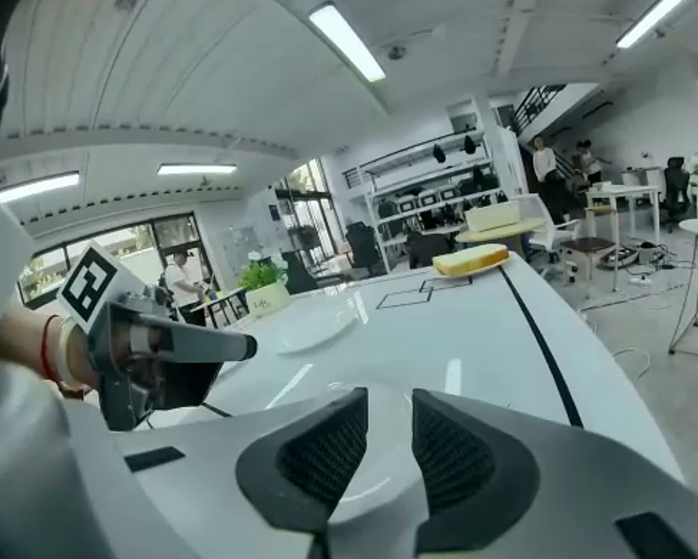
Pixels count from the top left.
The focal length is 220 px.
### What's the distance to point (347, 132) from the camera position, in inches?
139.4 in from the camera.

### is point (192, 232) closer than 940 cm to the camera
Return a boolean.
True

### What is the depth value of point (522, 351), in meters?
Looks like 0.143 m.

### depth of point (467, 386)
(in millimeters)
That's 140 mm.

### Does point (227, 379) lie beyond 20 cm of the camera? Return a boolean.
True

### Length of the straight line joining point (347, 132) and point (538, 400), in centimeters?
That's roughly 441.5 cm.

